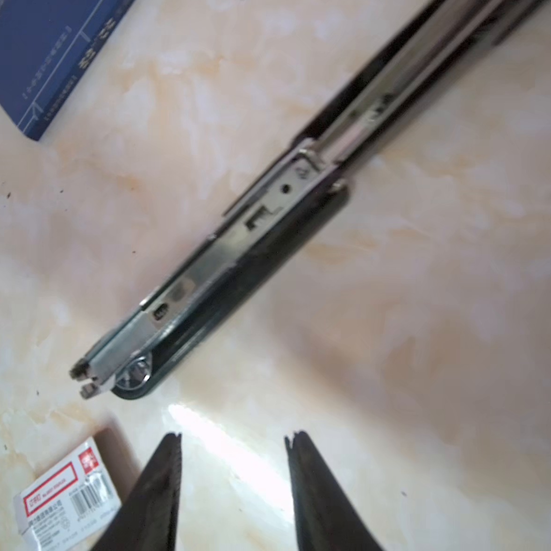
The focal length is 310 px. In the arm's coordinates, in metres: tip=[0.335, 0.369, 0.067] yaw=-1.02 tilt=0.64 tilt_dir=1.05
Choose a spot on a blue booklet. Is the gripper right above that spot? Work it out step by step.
Blue booklet: pixel (28, 38)
Where the gripper would land: (271, 395)
Gap right in the image ≈ -0.147 m
Gap up in the image ≈ 0.196 m
Image right, in the arm's axes = (cos(yaw), sin(yaw)) = (cos(-1.02), sin(-1.02)) = (0.523, -0.852)
Image up, in the arm's axes = (-sin(yaw), cos(yaw)) = (0.852, 0.523)
Move = gap right × image right + gap up × image up = -0.147 × (0.523, -0.852) + 0.196 × (0.852, 0.523) = (0.090, 0.228) m
New position = tip + move = (0.335, 0.369) + (0.090, 0.228) = (0.425, 0.597) m
Length of the move = √(0.090² + 0.228²) = 0.245 m
Lined up (within 0.02 m)? 0.245 ≥ 0.02, so no
